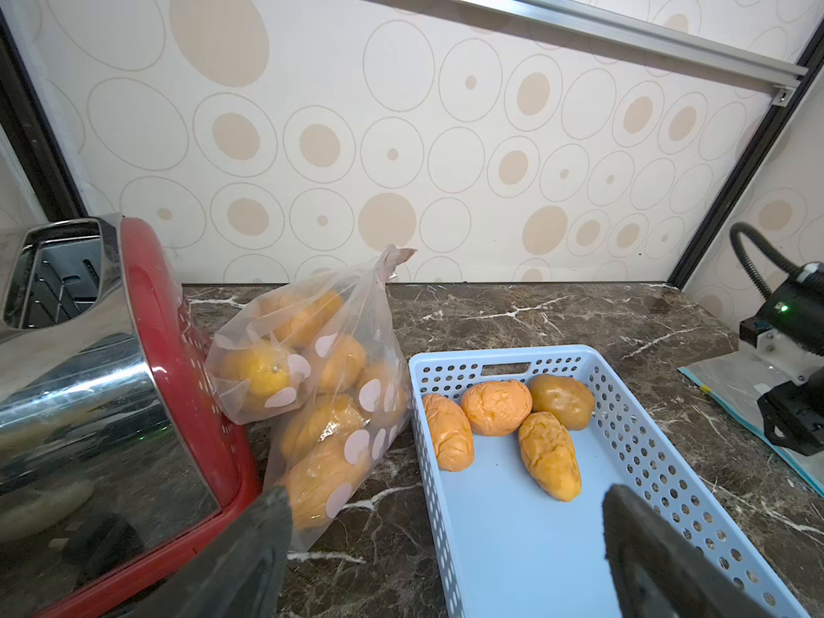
How do I reposition the tool tip sideways and up or down so it's aimed at the blue basket at (x=520, y=548)? Reply in plain English.
Centering the claw on the blue basket at (x=520, y=548) means moving it 7.1cm to the right and 25.2cm down.
Quick sanity check: is the small wrinkled potato at (x=545, y=439) closer than 20cm to the end effector tips? (Y/N)
N
how far do the fingers have to go forward to get to the blue basket at (x=520, y=548)
Reply in plain English.
The gripper's remaining advance to be level with the blue basket at (x=520, y=548) is 13.5cm.
